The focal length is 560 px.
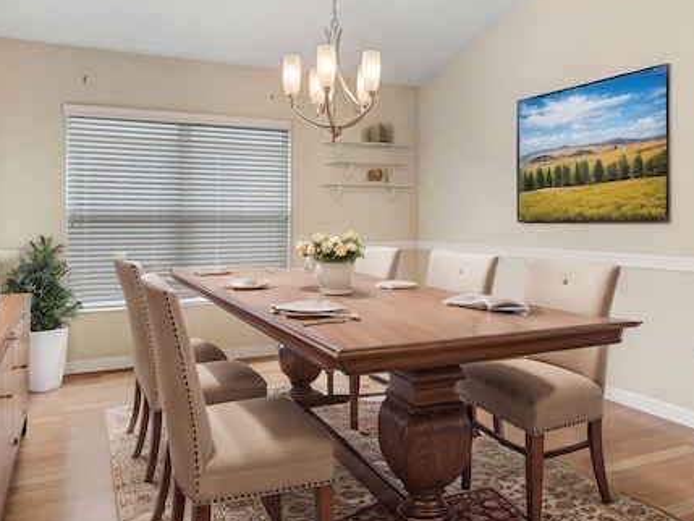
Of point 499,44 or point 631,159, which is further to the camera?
point 499,44

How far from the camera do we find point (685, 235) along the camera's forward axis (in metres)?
3.31

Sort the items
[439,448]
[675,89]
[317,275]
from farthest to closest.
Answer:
[675,89] > [317,275] > [439,448]

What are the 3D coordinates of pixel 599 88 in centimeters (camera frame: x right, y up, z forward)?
(164, 113, 368)

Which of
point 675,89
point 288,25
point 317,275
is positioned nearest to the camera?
point 317,275

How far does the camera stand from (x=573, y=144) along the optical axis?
12.8 feet

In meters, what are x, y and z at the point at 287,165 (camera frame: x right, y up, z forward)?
(-0.53, 0.84, 4.95)

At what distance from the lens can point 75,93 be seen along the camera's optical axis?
4151 mm

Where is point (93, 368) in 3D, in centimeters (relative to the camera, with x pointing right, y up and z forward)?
(-194, -82, 431)

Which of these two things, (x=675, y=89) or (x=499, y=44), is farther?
(x=499, y=44)

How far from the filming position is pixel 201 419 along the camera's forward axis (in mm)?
1578

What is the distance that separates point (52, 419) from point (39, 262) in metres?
1.15

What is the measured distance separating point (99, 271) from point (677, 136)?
4.06 m

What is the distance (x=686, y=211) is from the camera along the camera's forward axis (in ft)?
10.8

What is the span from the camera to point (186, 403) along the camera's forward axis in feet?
5.20

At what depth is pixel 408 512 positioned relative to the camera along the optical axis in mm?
2076

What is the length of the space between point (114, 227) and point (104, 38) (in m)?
1.43

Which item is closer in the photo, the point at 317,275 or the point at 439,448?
the point at 439,448

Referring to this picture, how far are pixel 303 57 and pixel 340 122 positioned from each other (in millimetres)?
808

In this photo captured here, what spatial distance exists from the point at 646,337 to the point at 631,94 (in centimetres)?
151

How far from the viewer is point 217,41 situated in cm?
429

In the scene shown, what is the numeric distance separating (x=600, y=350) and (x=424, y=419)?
87 cm

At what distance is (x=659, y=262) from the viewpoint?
3.45 metres
